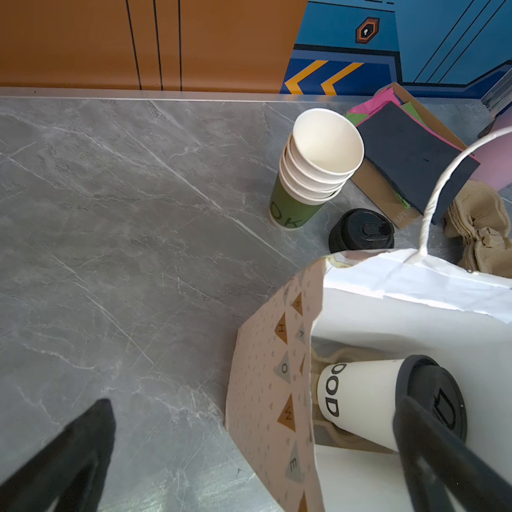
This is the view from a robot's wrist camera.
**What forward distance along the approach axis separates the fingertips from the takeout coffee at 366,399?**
Something like 125 millimeters.

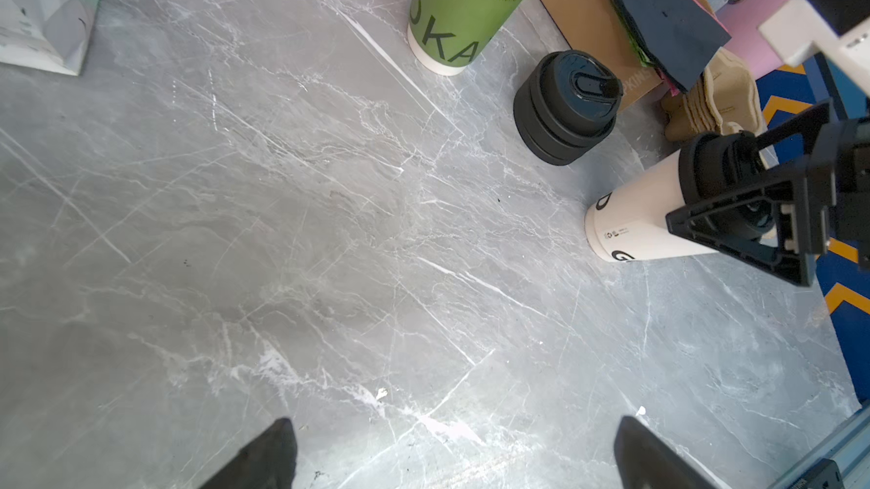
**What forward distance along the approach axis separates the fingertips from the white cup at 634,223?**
Something like 200 millimeters.

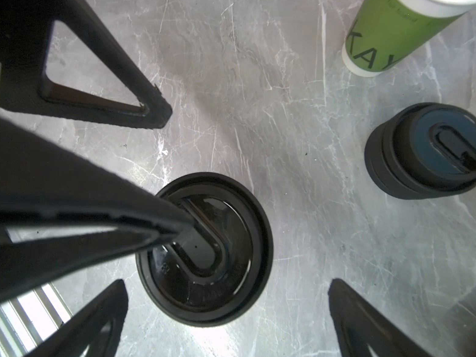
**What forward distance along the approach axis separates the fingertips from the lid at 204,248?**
Something like 25 millimeters.

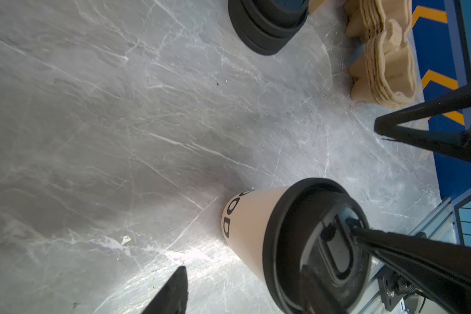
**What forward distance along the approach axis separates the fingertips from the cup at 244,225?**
Something like 57 millimeters.

